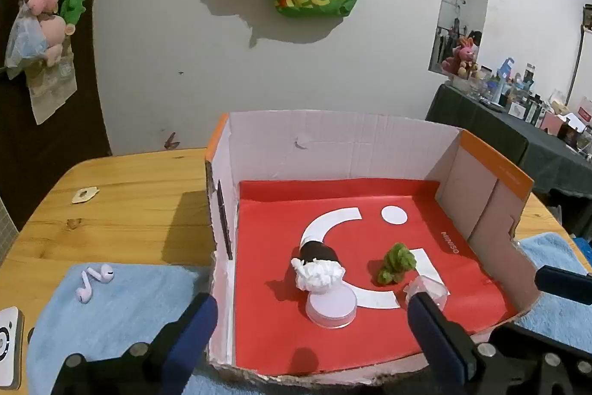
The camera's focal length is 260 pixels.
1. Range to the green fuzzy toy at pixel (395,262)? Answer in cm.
21.9 cm
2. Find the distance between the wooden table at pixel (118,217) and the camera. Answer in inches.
10.9 in
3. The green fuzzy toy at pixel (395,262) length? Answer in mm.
40 mm
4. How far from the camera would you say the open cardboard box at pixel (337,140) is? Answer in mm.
277 mm
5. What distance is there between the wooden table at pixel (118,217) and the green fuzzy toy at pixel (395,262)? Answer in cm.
33.2 cm
